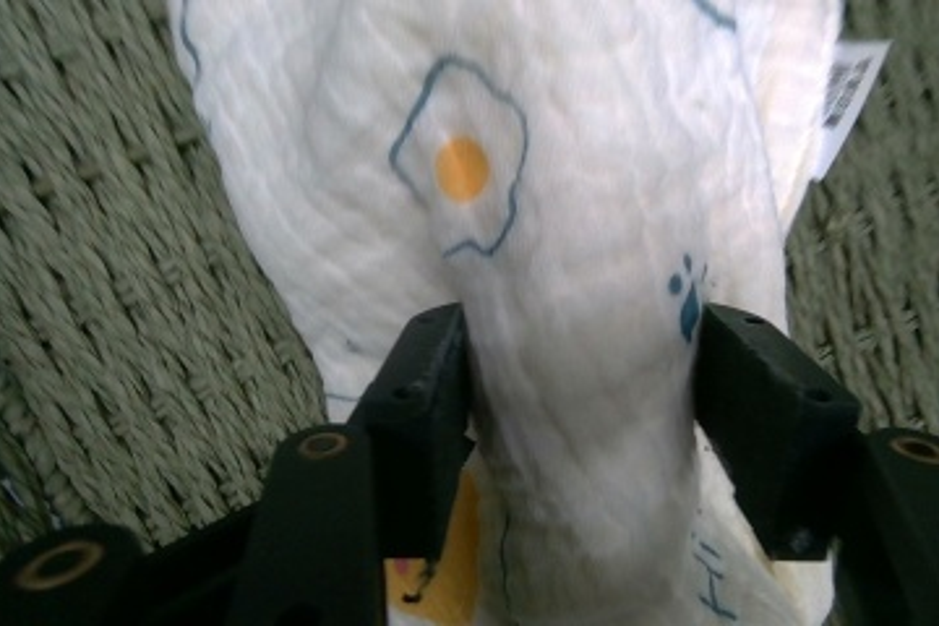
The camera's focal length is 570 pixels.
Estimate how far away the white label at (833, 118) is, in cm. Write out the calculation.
True size ~ 3.2 cm
Edges: (811, 174), (864, 43)
Apparent size = sqrt((864 - 811)**2 + (174 - 43)**2) = 141 px
Depth = focal length * true size / apparent size = 570 * 3.2 / 141 = 12.9 cm
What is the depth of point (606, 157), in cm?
8.7
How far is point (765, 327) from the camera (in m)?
0.085
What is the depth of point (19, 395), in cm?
12.5
